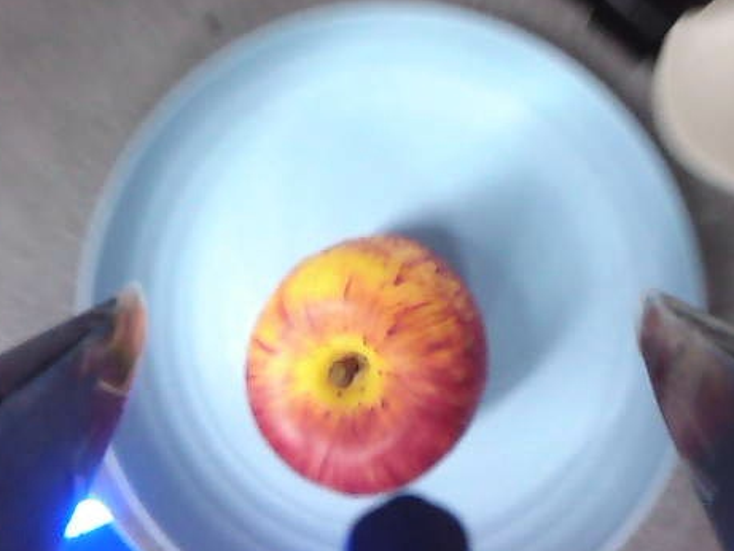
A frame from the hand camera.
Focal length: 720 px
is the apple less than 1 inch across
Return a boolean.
False
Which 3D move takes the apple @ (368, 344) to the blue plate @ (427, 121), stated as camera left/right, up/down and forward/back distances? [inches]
right 0.7; up 2.4; forward 3.0
